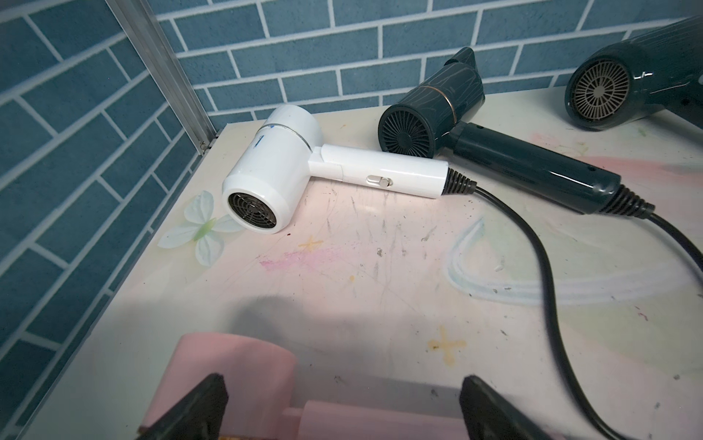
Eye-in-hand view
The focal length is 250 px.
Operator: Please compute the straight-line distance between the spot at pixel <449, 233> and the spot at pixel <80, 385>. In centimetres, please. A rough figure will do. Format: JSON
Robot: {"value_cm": 31}
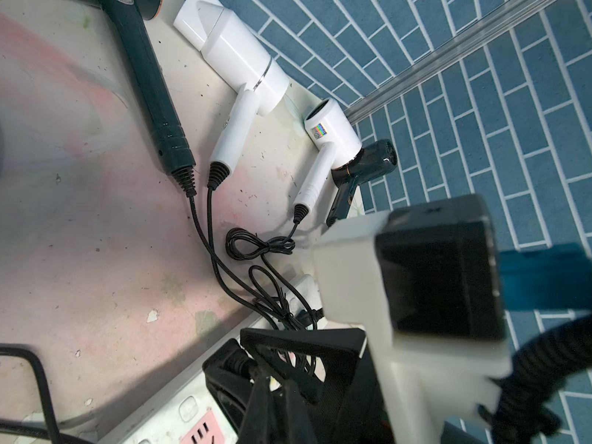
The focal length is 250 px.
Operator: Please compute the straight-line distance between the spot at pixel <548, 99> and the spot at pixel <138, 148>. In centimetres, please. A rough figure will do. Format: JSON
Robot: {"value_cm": 69}
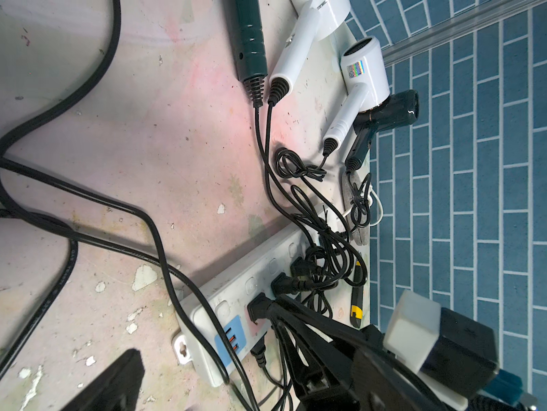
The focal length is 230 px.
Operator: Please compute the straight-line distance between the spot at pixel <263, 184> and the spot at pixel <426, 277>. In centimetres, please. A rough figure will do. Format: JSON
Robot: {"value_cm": 58}
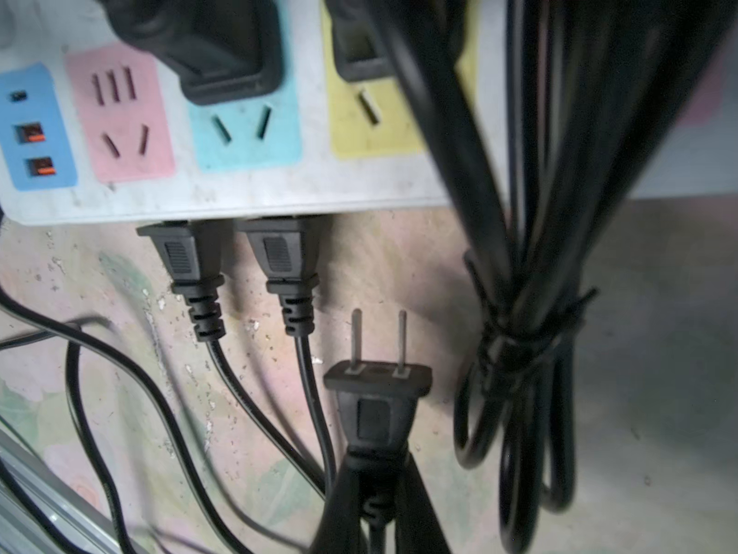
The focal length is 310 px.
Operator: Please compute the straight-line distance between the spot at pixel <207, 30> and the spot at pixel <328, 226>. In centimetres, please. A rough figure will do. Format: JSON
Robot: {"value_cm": 6}
